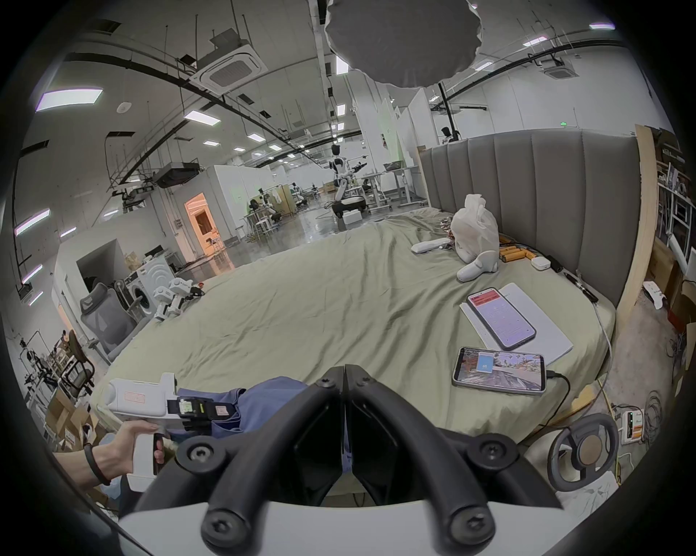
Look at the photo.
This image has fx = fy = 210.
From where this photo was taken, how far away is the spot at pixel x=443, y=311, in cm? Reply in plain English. Looking through the camera, the spot at pixel x=443, y=311 is about 40.1 cm away.
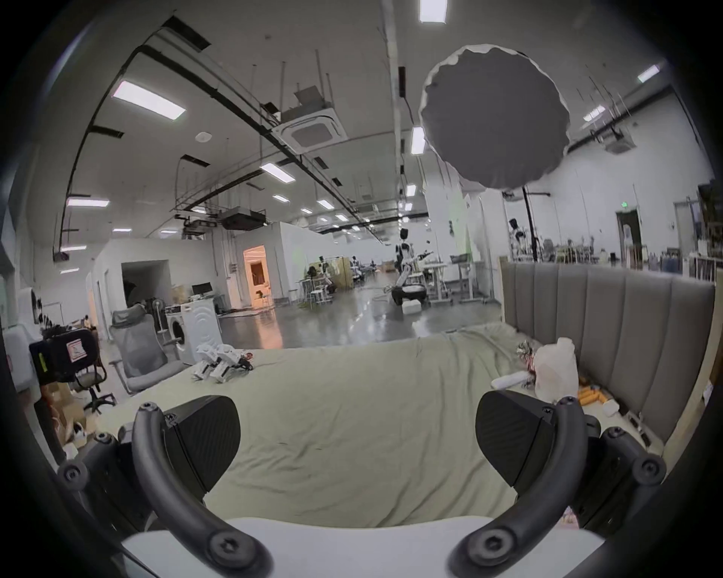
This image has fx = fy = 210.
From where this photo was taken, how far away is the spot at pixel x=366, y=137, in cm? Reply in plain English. Looking through the camera, the spot at pixel x=366, y=137 is about 563.4 cm away.
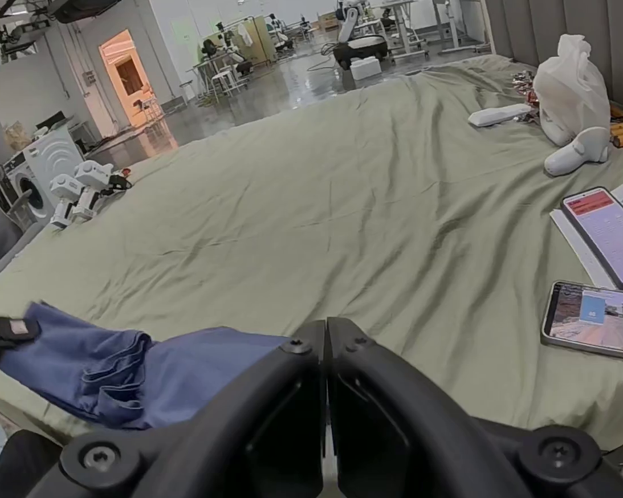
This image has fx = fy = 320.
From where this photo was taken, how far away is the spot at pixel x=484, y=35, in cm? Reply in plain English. Looking through the camera, the spot at pixel x=484, y=35 is about 267.5 cm away.
